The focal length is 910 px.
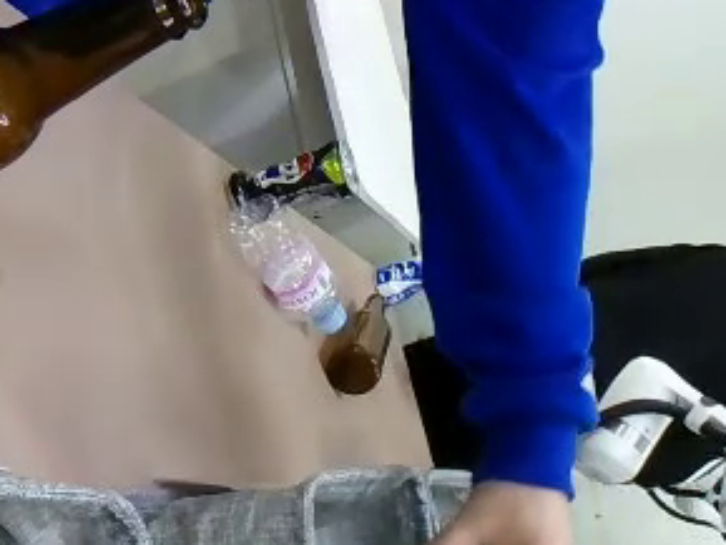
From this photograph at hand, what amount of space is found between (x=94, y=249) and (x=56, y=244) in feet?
0.139

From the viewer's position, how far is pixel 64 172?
1.826 ft

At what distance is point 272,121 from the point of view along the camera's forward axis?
2.440 m

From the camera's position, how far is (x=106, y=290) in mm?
565

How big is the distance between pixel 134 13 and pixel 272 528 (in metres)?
0.256

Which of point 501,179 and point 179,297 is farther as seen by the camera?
point 179,297

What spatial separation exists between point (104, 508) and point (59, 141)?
27.6 cm

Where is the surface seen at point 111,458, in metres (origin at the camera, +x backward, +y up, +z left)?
(-0.508, -0.103, 0.148)

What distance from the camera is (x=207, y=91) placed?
7.662 feet

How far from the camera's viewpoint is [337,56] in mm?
1443

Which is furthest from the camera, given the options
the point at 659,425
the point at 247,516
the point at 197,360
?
the point at 659,425

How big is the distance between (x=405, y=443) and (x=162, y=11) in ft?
2.857

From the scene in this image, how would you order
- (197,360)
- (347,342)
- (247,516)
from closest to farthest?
(247,516) < (197,360) < (347,342)

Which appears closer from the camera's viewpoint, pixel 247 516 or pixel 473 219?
pixel 247 516

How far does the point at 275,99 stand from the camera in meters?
2.381

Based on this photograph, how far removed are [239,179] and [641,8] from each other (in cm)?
210.9

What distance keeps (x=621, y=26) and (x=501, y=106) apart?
7.493 feet

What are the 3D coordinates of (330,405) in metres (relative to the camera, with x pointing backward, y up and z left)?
(-0.894, -0.130, 0.034)

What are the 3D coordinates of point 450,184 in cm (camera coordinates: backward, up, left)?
(-60.1, 5.9, -5.7)

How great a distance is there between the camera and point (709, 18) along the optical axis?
264.7 centimetres

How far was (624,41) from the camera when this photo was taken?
9.048 feet

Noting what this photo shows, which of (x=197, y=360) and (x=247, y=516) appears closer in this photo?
(x=247, y=516)

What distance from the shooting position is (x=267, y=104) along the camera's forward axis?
94.11 inches
